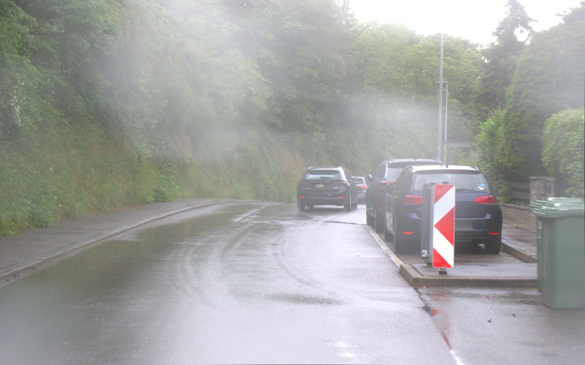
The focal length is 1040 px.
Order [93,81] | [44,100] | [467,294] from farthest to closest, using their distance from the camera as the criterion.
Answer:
[93,81] → [44,100] → [467,294]

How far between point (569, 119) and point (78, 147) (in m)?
12.3

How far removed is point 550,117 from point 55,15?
1176 centimetres

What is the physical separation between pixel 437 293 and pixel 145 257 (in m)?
21.4

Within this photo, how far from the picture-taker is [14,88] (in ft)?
68.9

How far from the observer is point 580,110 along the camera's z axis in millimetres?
21737

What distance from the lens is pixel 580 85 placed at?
2180cm

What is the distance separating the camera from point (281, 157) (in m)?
70.0

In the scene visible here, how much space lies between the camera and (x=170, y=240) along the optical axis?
4143 centimetres

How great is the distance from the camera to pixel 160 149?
33088 millimetres

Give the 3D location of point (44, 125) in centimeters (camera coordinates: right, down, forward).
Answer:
(-562, -121, 2383)

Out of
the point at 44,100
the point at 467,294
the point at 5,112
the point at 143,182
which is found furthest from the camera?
the point at 143,182

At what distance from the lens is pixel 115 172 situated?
29155 millimetres

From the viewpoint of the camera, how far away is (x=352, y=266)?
12548 mm

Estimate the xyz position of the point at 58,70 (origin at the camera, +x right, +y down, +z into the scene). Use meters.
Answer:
(-5.36, -2.50, 24.14)

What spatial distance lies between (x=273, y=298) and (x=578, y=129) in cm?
815

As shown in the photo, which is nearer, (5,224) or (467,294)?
(467,294)

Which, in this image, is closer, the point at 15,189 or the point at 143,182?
the point at 15,189

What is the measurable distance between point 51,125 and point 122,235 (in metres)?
5.50

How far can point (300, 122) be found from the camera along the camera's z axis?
244 feet

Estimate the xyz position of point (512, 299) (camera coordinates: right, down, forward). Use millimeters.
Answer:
(2594, 1404, 12209)

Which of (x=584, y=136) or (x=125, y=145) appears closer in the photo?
(x=584, y=136)

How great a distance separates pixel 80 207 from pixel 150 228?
2.15m
